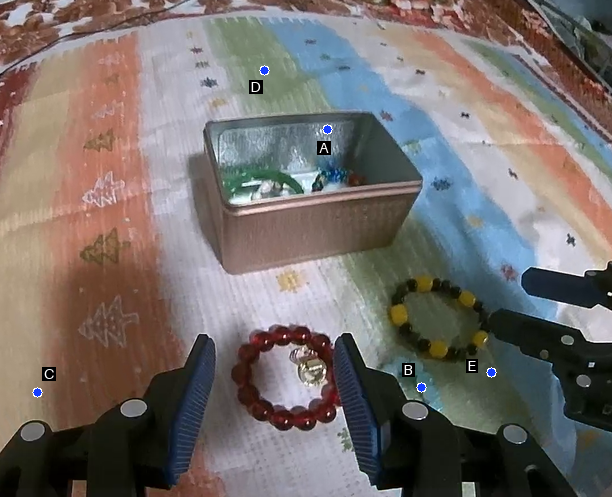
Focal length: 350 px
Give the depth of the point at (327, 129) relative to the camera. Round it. Around 28 cm.
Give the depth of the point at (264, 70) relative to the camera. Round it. I'd estimate 42 cm.
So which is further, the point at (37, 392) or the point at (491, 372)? That's the point at (491, 372).
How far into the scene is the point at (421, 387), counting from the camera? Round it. 22 cm, roughly.
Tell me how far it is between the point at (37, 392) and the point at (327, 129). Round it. They're about 30 cm apart.
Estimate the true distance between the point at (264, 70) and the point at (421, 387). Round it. Close to 41 cm.
